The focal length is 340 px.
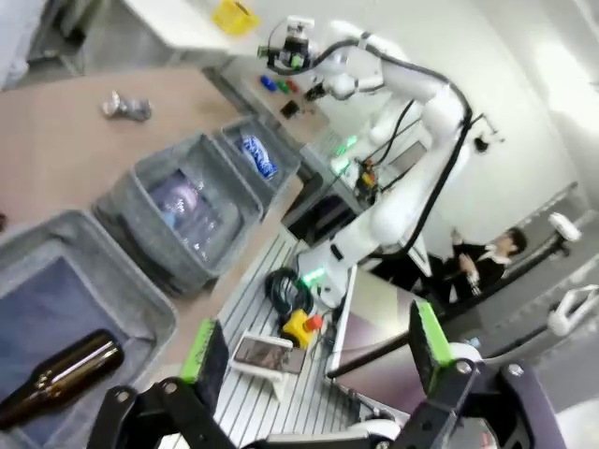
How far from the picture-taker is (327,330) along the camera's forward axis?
1018mm

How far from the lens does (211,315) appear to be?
0.56m

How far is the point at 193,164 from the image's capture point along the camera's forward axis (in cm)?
70.3

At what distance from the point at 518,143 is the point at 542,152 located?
32.6 centimetres

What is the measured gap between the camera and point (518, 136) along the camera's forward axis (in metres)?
2.93

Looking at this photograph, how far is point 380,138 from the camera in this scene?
2.01 m

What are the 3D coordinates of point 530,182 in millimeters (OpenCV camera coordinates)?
(2538, -518, 3109)

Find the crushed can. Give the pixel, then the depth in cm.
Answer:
(127,106), 63.5 cm

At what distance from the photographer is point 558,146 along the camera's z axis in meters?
2.81

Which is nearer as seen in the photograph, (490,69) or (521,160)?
(490,69)

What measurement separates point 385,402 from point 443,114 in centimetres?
76.1

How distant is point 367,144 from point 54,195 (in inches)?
73.00

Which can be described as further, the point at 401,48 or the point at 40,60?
the point at 401,48

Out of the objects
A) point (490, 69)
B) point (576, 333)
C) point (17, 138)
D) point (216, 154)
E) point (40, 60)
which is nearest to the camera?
point (17, 138)

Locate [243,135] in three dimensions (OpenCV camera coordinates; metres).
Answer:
(-0.175, -0.297, 1.024)

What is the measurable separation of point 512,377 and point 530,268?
54.6 centimetres

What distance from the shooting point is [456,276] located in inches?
101.54

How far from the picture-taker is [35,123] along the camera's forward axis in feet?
1.49
